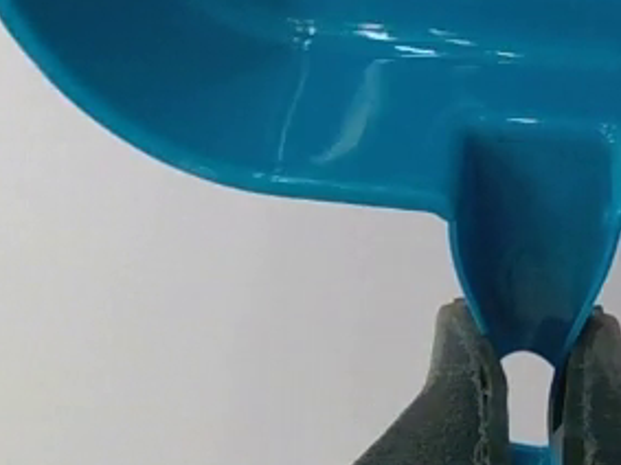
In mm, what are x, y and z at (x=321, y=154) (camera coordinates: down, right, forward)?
(-9, 2, 113)

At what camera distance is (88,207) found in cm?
46.0

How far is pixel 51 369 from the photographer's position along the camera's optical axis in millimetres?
457

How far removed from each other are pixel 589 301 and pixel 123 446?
1.185 feet

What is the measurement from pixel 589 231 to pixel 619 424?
1.15 inches

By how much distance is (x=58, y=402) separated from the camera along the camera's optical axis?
456mm

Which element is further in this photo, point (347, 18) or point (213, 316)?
point (213, 316)

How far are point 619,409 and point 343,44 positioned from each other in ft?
0.19

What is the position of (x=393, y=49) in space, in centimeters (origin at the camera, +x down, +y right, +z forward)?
(-2.3, 1.1, 12.1)

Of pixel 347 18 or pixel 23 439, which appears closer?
pixel 347 18

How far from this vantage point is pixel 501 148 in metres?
0.11

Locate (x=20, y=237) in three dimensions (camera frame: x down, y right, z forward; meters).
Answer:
(0.002, -0.123, 0.463)

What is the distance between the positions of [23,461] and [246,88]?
37.5 centimetres

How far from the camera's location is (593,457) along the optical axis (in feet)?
0.28

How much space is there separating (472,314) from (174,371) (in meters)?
0.34

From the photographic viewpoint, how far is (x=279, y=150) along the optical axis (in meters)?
0.11

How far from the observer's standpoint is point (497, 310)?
121 millimetres

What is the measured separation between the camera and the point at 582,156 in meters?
0.11

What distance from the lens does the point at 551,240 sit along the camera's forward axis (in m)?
0.12

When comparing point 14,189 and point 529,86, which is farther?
point 14,189

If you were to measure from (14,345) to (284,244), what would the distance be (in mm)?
126
